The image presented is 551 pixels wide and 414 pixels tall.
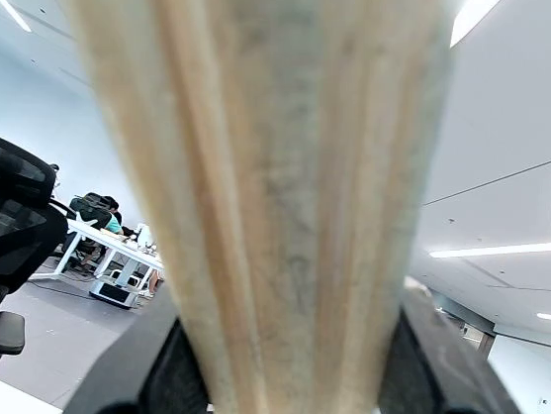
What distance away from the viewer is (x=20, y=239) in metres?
0.995

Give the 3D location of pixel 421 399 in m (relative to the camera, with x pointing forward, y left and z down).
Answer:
(0.052, -0.027, 0.036)

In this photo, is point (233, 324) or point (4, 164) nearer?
point (233, 324)

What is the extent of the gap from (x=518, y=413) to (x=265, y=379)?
0.048 metres

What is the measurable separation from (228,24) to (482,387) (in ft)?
0.228

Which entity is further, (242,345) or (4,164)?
(4,164)

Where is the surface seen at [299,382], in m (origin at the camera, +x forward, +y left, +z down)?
(0.065, -0.005, 0.041)

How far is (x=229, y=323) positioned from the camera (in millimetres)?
61

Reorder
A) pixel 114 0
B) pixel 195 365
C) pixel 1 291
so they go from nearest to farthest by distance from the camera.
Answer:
1. pixel 114 0
2. pixel 195 365
3. pixel 1 291

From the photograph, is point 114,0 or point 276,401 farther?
point 276,401

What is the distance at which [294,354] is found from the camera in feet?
0.203

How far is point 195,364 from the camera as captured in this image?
67mm

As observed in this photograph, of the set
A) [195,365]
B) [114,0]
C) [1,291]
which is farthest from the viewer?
[1,291]

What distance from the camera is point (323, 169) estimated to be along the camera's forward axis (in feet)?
0.159

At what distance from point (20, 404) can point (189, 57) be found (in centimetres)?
64.4

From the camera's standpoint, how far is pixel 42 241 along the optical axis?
1027mm

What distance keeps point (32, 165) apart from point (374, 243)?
4.183 ft

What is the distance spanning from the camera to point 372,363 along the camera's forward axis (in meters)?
0.065

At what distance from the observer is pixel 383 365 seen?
2.58 inches

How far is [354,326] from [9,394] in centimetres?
64.7

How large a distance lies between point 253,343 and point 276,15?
57 mm

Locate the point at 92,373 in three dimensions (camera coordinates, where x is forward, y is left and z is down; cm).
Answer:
(5.4, 3.5, 3.1)

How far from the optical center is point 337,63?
0.044m
